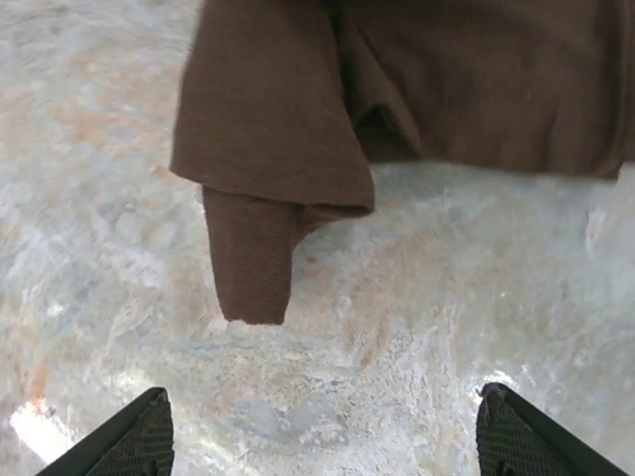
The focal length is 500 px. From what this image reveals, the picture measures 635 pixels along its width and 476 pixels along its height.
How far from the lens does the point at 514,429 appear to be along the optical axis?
0.253 feet

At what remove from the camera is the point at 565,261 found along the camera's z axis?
0.244 meters

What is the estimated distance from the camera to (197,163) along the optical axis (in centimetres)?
19.5

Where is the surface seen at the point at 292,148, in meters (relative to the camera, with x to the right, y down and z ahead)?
(-0.010, -0.035, 0.196)

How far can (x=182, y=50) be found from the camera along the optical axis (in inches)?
10.93

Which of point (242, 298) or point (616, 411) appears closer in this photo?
point (242, 298)

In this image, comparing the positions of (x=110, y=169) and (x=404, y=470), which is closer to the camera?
(x=404, y=470)

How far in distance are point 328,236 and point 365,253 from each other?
2.0 cm

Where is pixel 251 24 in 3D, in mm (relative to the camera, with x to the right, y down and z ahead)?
(-26, -84, 195)

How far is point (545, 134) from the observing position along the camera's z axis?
0.806 feet

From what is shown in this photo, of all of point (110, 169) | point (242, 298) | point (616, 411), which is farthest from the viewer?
point (110, 169)

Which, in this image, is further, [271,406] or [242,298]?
[271,406]

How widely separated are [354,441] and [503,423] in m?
0.162

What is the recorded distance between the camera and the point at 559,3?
0.242 m

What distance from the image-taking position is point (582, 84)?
9.61 inches

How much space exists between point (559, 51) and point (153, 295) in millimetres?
233

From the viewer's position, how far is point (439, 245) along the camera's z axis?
0.815ft

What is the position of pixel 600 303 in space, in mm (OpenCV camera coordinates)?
(136, 31, 239)

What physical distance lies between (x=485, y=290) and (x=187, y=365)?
0.486 ft

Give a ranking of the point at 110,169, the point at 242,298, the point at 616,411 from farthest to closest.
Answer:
1. the point at 110,169
2. the point at 616,411
3. the point at 242,298

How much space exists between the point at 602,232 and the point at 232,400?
0.650ft

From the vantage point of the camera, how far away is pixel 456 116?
0.247m

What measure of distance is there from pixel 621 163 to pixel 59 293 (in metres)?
0.290
